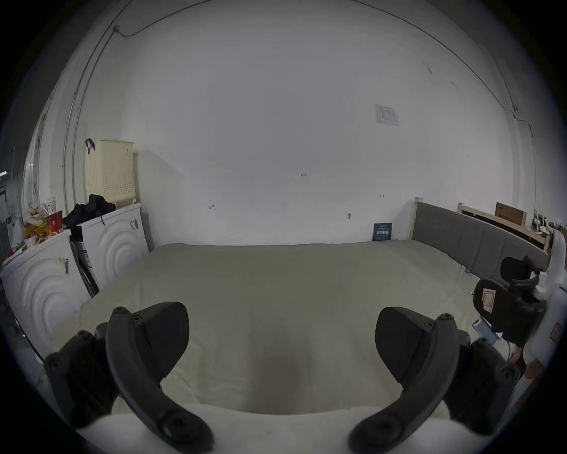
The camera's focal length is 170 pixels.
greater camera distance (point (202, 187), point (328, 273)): point (202, 187)
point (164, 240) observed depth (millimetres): 1168
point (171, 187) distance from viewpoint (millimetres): 1053
